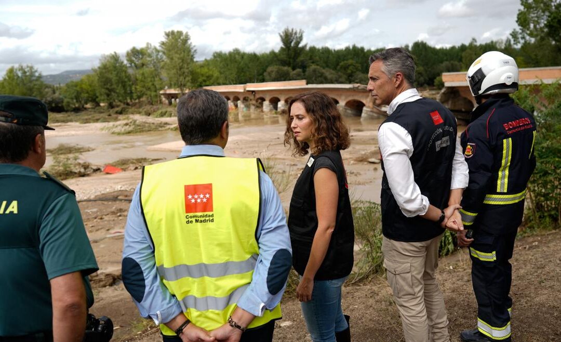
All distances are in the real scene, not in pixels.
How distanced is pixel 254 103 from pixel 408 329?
50.2 m

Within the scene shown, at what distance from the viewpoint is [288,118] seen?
2.71m

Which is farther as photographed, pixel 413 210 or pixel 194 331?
pixel 413 210

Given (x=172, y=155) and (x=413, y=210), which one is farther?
(x=172, y=155)

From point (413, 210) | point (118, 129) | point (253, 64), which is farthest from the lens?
point (253, 64)

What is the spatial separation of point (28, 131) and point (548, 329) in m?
3.48

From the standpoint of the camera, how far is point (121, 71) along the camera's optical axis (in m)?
69.8

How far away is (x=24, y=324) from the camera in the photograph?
172 centimetres

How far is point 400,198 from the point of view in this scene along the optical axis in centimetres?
240

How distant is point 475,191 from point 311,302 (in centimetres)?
123

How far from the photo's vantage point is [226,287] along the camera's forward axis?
5.92 ft

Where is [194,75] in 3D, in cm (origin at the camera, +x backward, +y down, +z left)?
(-6378, -1384, 1242)

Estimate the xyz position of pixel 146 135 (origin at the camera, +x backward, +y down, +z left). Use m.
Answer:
(-31.66, -2.51, 9.63)

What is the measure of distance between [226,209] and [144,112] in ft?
187

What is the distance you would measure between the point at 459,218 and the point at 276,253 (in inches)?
52.6

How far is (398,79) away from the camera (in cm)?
259

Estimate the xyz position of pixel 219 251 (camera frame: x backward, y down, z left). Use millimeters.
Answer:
(-1788, 325, 245)

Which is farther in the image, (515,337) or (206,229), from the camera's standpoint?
(515,337)

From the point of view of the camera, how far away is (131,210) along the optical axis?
72.2 inches

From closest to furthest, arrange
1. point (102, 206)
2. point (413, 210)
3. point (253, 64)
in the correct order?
1. point (413, 210)
2. point (102, 206)
3. point (253, 64)

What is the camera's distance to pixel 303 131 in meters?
2.57

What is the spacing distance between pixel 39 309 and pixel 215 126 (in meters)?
1.01

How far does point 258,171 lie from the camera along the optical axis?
1.84m
